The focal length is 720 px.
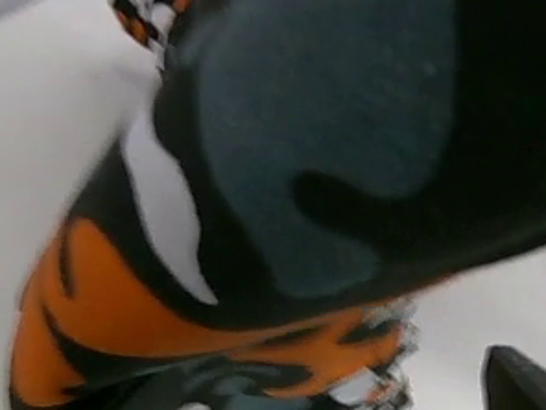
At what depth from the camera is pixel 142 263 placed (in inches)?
2.97

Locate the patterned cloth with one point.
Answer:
(296, 202)

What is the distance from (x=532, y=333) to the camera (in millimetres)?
505

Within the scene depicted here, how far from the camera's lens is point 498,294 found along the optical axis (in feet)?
1.727

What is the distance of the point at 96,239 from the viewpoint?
3.08 inches

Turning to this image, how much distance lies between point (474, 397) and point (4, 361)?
30.7 centimetres

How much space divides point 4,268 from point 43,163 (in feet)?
0.341

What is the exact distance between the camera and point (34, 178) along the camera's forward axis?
0.568 m

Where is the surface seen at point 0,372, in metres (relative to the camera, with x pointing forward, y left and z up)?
(0.453, 0.169, -0.104)

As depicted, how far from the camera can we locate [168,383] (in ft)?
0.471

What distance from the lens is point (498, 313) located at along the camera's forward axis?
51.4cm

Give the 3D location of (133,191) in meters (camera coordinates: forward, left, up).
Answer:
(0.074, 0.014, 0.001)

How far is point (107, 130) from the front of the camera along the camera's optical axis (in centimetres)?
61.2
